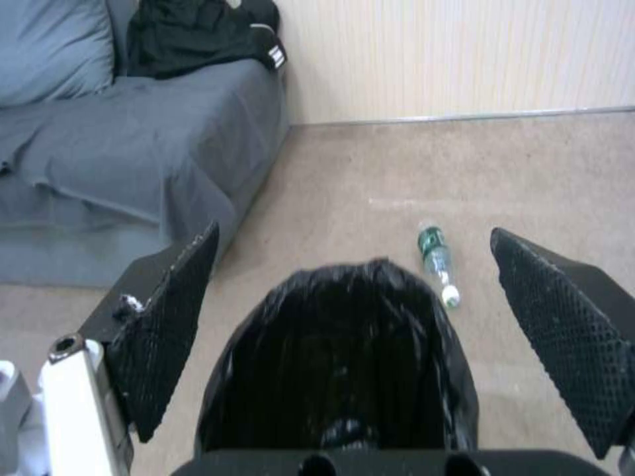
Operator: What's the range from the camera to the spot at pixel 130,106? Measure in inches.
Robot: 33.3 in
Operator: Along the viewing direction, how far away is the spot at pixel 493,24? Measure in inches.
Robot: 38.3 in
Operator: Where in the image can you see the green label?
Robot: 431,240
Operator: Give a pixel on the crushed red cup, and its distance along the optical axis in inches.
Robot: Crushed red cup not found
